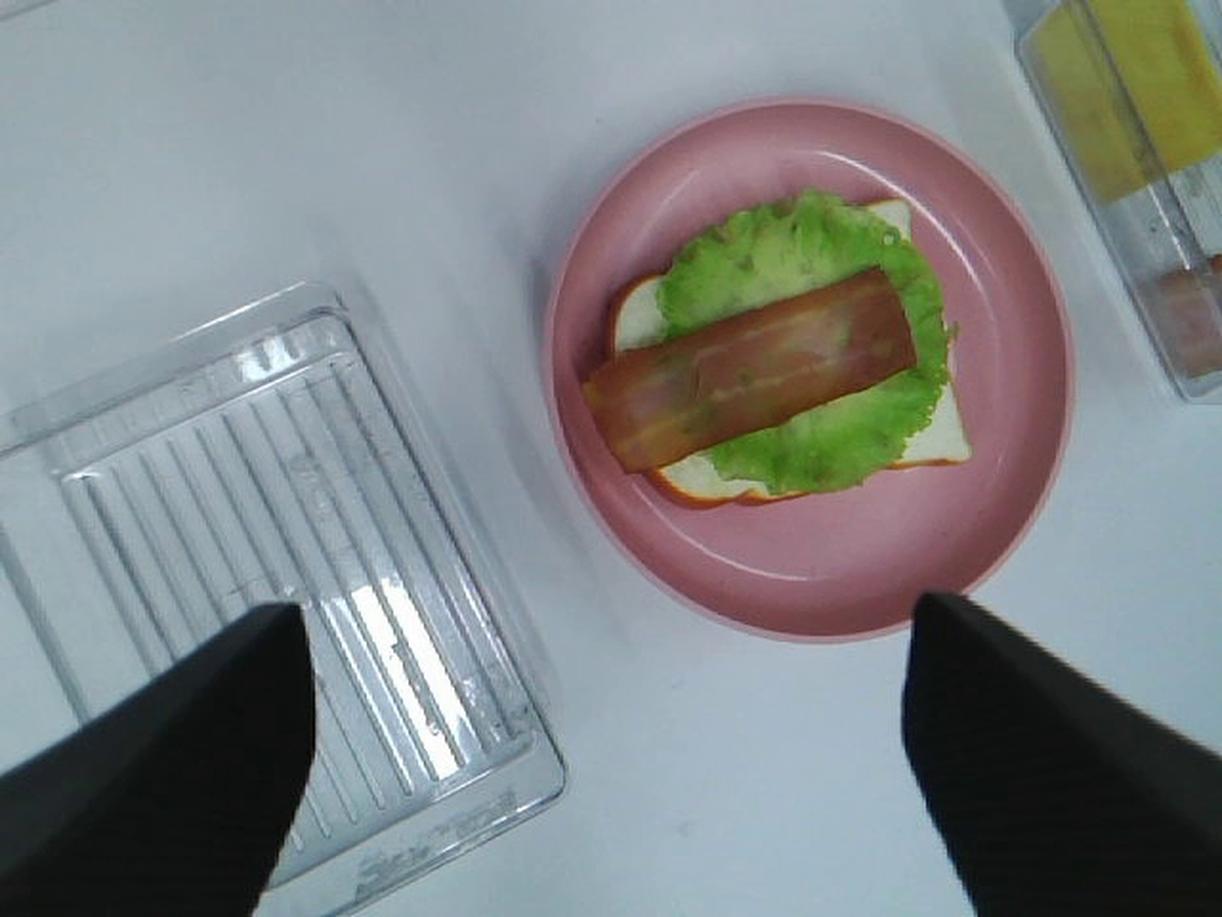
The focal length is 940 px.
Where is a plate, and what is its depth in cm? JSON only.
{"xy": [825, 564], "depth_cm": 38.1}
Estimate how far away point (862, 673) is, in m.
0.386
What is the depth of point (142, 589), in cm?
35.5
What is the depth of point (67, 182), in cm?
36.3
